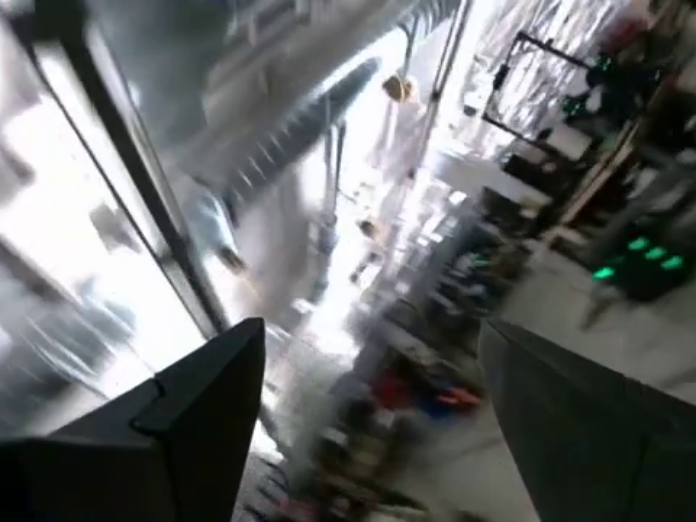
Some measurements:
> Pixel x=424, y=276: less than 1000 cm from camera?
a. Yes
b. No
a.
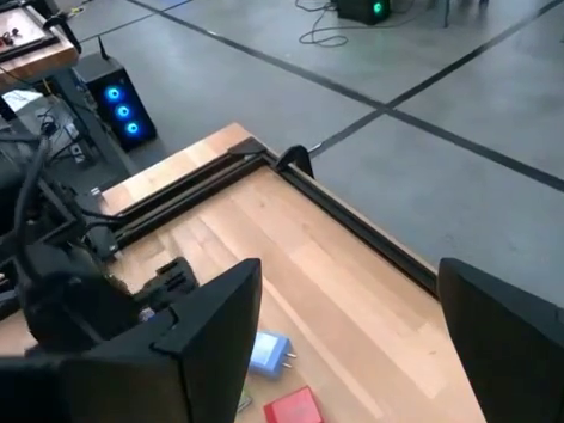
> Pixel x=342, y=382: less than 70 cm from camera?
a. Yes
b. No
a.
